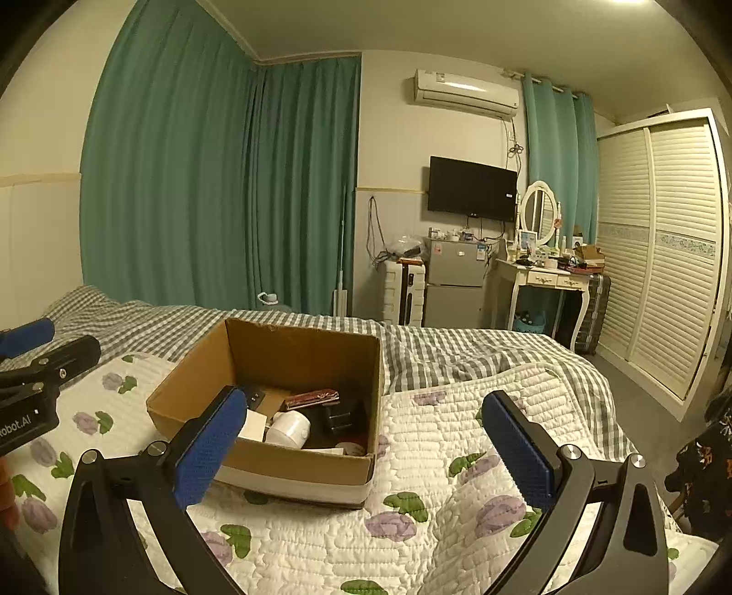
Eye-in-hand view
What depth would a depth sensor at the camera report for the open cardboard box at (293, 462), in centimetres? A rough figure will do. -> 20 centimetres
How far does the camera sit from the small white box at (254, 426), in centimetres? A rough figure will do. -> 29 centimetres
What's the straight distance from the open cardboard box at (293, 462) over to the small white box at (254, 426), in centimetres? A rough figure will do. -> 12 centimetres
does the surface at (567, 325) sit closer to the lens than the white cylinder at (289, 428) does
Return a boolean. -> false
